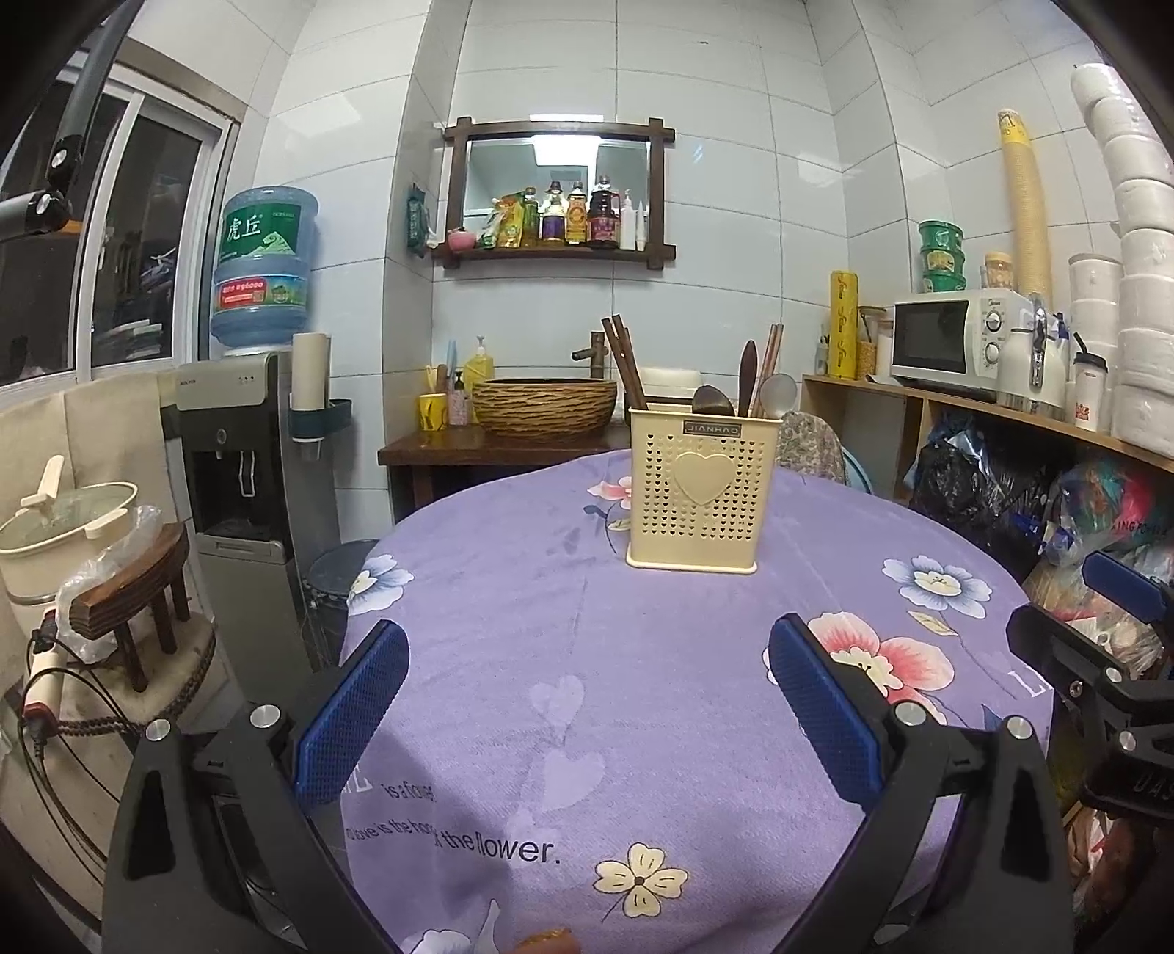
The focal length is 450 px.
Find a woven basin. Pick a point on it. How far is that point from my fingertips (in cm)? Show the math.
Where the fingertips would meet: pixel (587, 610), depth ≈ 13.1 cm
Woven basin: pixel (545, 397), depth ≈ 101.8 cm
Forward = object depth - fingertip depth = 101.8 - 13.1 = 88.7 cm
Right of the fingertips ≈ -9.8 cm
Down from the fingertips ≈ -25.4 cm
Distance = √(forward² + right² + down²) = √(88.7² + (-9.8)² + (-25.4)²) = 92.8 cm
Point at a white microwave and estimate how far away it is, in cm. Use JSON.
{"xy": [954, 338], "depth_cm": 78.8}
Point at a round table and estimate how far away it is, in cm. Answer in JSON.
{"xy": [661, 734], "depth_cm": 23.2}
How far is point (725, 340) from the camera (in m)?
1.417
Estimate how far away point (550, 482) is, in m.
0.709
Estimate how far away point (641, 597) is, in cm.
38.6
